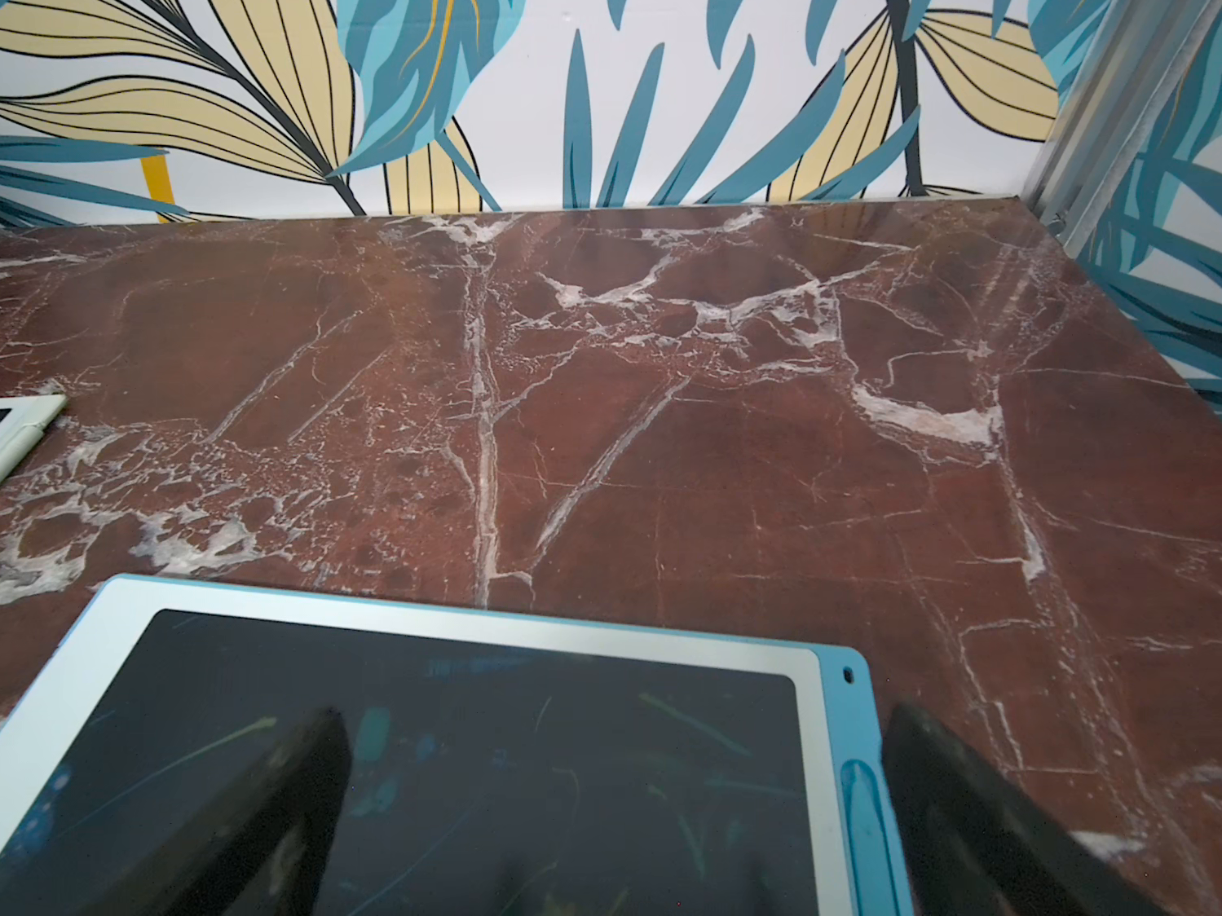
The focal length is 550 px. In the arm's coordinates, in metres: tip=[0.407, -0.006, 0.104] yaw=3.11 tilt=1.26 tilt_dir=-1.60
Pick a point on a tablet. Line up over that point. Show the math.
Tablet: pixel (628, 778)
Spot straight below the gripper: (625, 844)
Error right in the image ≈ 0.001 m
Error up in the image ≈ 0.015 m
Image right, in the arm's axes = (cos(yaw), sin(yaw)) = (cos(3.11), sin(3.11)) = (-1.000, 0.032)
Image up, in the arm's axes = (-sin(yaw), cos(yaw)) = (-0.032, -1.000)
Move = error right × image right + error up × image up = 0.001 × (-1.000, 0.032) + 0.015 × (-0.032, -1.000) = (-0.001, -0.015) m
Target = tip + move = (0.407, -0.006) + (-0.001, -0.015) = (0.406, -0.021) m
Length of the move = √((-0.001)² + (-0.015)²) = 0.015 m
Lined up before the move (within 0.02 m)? 0.015 < 0.02, so yes
